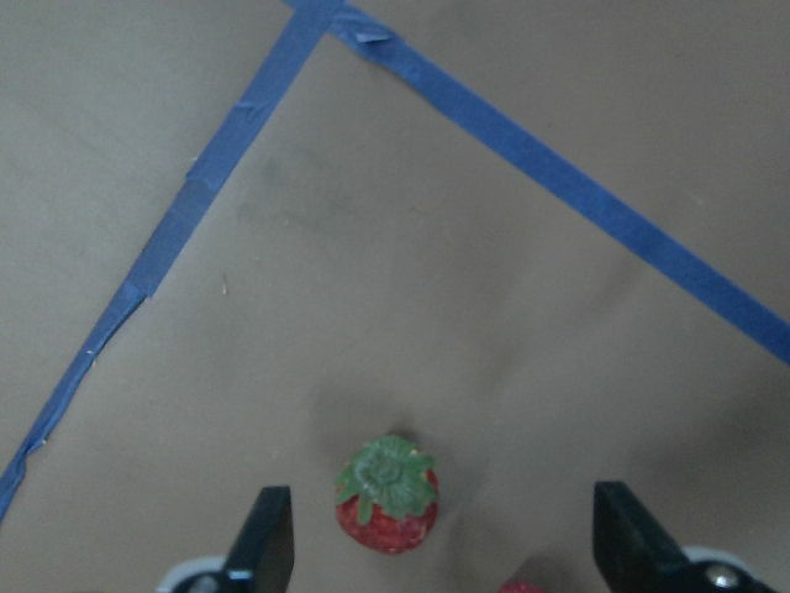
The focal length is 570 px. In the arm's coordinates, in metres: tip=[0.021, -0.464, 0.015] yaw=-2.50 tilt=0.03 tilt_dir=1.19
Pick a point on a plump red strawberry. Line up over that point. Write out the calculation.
Plump red strawberry: at (388, 487)
Where the gripper would land: (439, 495)
Gap right in the image ≈ -0.015 m
Gap up in the image ≈ 0.005 m
Image right, in the arm's axes = (cos(yaw), sin(yaw)) = (cos(-2.50), sin(-2.50)) = (-0.801, -0.598)
Image up, in the arm's axes = (-sin(yaw), cos(yaw)) = (0.598, -0.801)
Move = gap right · image right + gap up · image up = -0.015 · (-0.801, -0.598) + 0.005 · (0.598, -0.801) = (0.015, 0.005) m
New position = tip + move = (0.021, -0.464) + (0.015, 0.005) = (0.036, -0.459) m
Length of the move = √(0.015² + 0.005²) = 0.016 m
Lined up already (within 0.02 m)? 0.016 < 0.02, so yes
